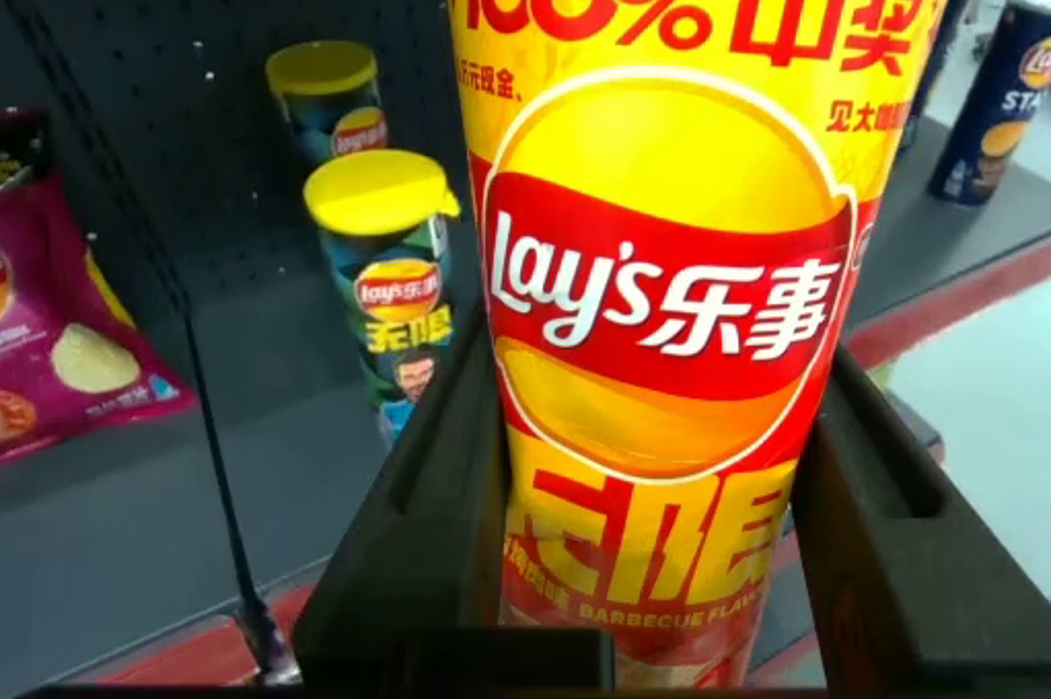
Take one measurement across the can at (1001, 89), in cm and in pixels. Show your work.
Real size ≈ 6.4 cm
Endpoints: (977, 77), (1037, 108)
Size in the image = √((1037 - 977)² + (108 - 77)²) = 68 px
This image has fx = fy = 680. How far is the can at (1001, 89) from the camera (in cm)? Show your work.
Distance from the camera = focal length × real size / size in the image = 680 × 6.4 / 68 = 64.0 cm
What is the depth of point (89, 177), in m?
0.481
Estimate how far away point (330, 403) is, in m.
0.491
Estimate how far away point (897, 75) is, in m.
0.070
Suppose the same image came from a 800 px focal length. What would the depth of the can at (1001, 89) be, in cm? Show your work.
Distance from the camera = focal length × real size / size in the image = 800 × 6.4 / 68 = 75.3 cm
